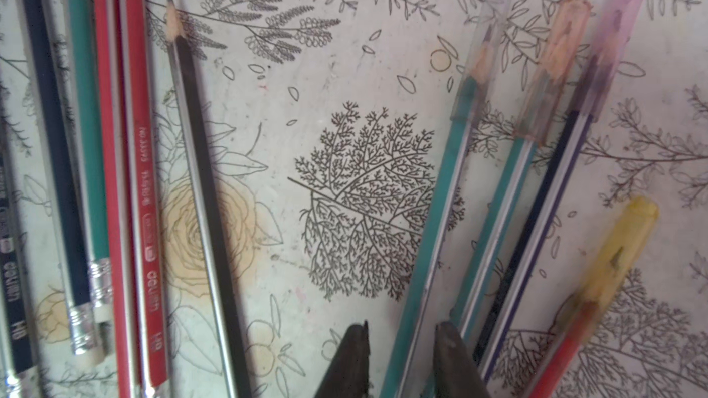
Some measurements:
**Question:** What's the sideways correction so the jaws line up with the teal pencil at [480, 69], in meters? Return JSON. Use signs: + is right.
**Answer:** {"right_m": 0.025}

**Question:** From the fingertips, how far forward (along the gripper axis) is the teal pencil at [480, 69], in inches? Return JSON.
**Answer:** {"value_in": 1.9}

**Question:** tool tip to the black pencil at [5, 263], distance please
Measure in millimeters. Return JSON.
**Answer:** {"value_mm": 137}

